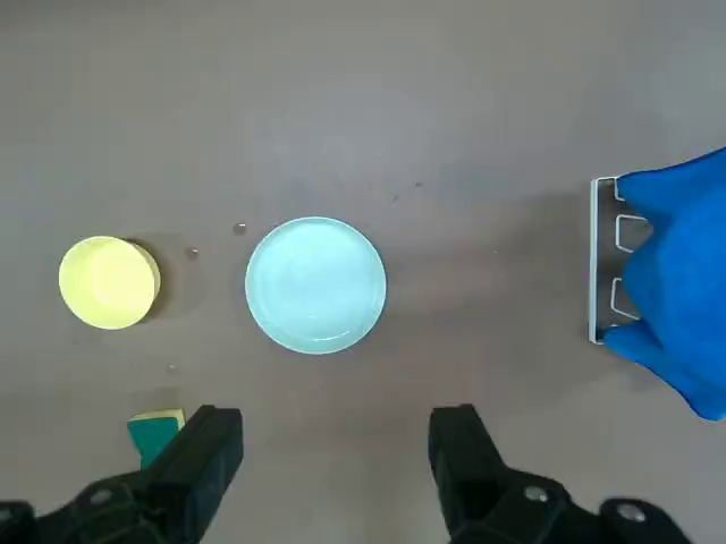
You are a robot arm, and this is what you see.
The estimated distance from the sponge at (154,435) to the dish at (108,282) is 219 millimetres.
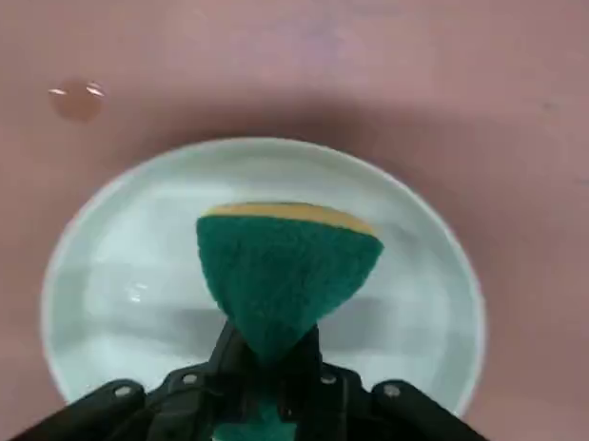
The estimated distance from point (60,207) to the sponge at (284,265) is 103 millimetres.
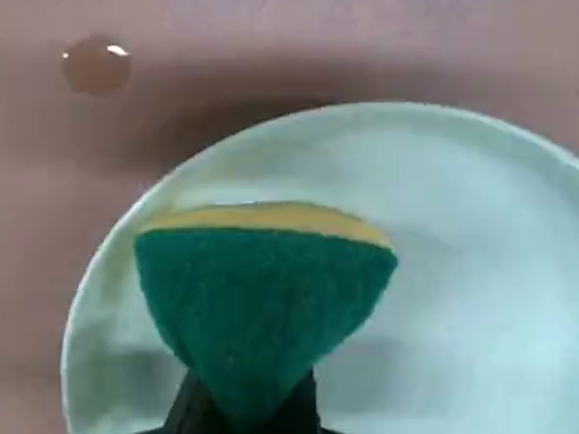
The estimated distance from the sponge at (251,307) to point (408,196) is 57 millimetres.
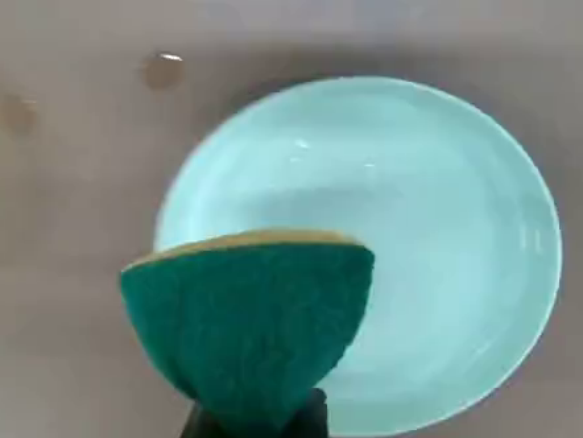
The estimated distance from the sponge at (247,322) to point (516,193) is 150 millimetres.
